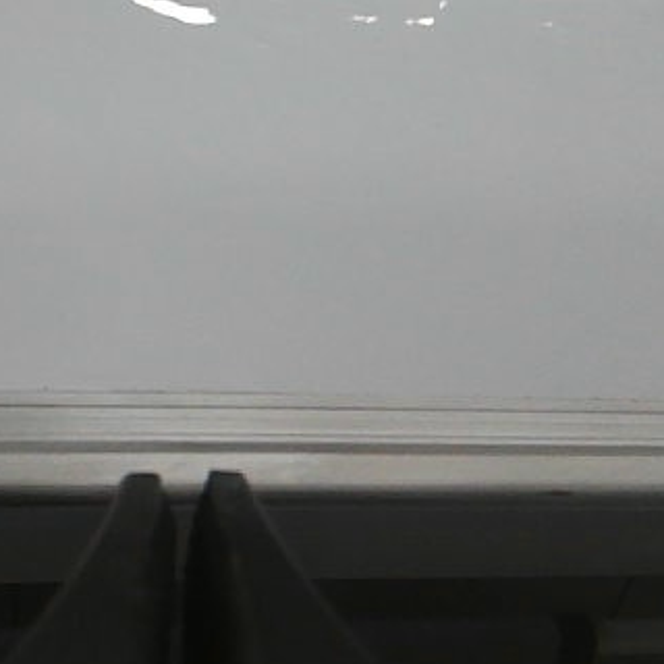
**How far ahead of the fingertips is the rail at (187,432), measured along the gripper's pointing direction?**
I'd say 6.5 cm.

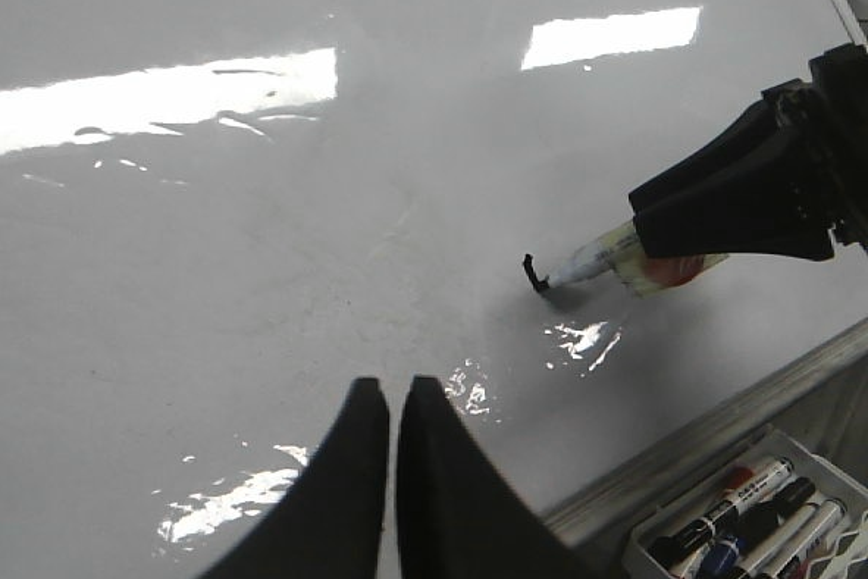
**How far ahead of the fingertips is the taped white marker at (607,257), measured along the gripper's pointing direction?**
I'd say 20.7 cm.

